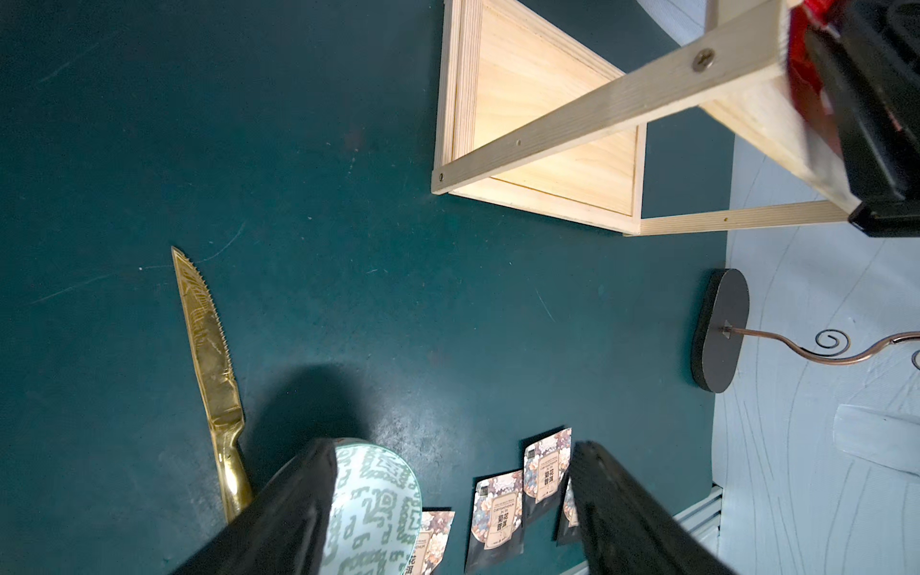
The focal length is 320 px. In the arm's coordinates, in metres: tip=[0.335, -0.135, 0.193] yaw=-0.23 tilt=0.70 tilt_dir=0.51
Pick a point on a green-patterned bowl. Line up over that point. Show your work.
Green-patterned bowl: at (375, 520)
Where the gripper would land: (330, 343)
Offset right in the picture ≈ 0.027 m
Offset up in the picture ≈ -0.129 m
Picture right, in the arm's axes = (cos(yaw), sin(yaw)) = (cos(-0.23), sin(-0.23)) = (0.974, -0.228)
Picture up, in the arm's axes = (-sin(yaw), cos(yaw)) = (0.228, 0.974)
Move = offset right × picture right + offset up × picture up = 0.027 × (0.974, -0.228) + (-0.129) × (0.228, 0.974) = (-0.003, -0.132) m
New position = tip + move = (0.335, -0.135) + (-0.003, -0.132) = (0.332, -0.267) m
Distance to move = √((-0.003)² + (-0.132)²) = 0.132 m
Lined up before moving (within 0.02 m)? 0.132 ≥ 0.02, so no
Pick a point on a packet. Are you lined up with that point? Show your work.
Packet: at (496, 530)
Where the gripper would land: (330, 343)
Offset right in the picture ≈ 0.162 m
Offset up in the picture ≈ -0.204 m
Picture right, in the arm's axes = (cos(yaw), sin(yaw)) = (cos(-0.23), sin(-0.23)) = (0.974, -0.228)
Picture up, in the arm's axes = (-sin(yaw), cos(yaw)) = (0.228, 0.974)
Move = offset right × picture right + offset up × picture up = 0.162 × (0.974, -0.228) + (-0.204) × (0.228, 0.974) = (0.111, -0.236) m
New position = tip + move = (0.335, -0.135) + (0.111, -0.236) = (0.446, -0.371) m
Distance to move = √(0.111² + (-0.236)²) = 0.261 m
Lined up (within 0.02 m)? 0.261 ≥ 0.02, so no
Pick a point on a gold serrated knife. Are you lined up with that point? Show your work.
Gold serrated knife: at (202, 322)
Where the gripper would land: (330, 343)
Offset right in the picture ≈ -0.078 m
Offset up in the picture ≈ 0.022 m
Picture right, in the arm's axes = (cos(yaw), sin(yaw)) = (cos(-0.23), sin(-0.23)) = (0.974, -0.228)
Picture up, in the arm's axes = (-sin(yaw), cos(yaw)) = (0.228, 0.974)
Move = offset right × picture right + offset up × picture up = -0.078 × (0.974, -0.228) + 0.022 × (0.228, 0.974) = (-0.071, 0.039) m
New position = tip + move = (0.335, -0.135) + (-0.071, 0.039) = (0.264, -0.096) m
Distance to move = √((-0.071)² + 0.039²) = 0.081 m
Lined up (within 0.02 m)? 0.081 ≥ 0.02, so no
